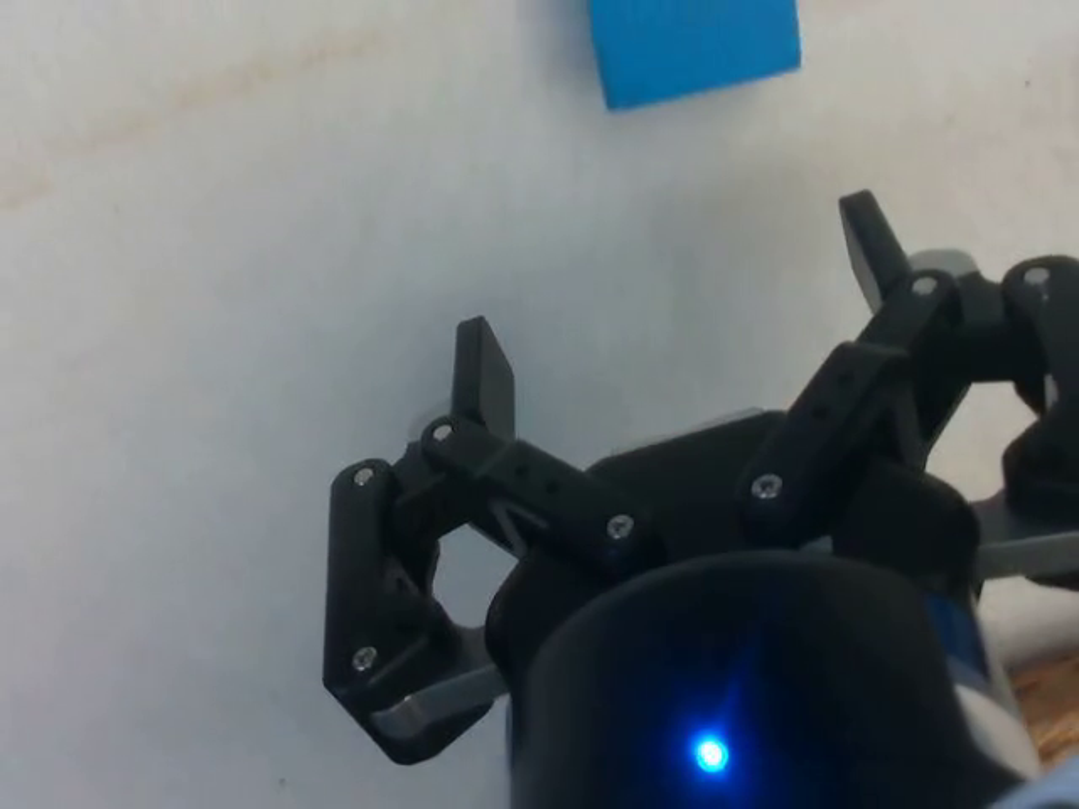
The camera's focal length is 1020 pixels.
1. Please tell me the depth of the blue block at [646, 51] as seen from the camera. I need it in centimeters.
Seen from the camera, the blue block at [646, 51] lies at a depth of 25.0 cm.
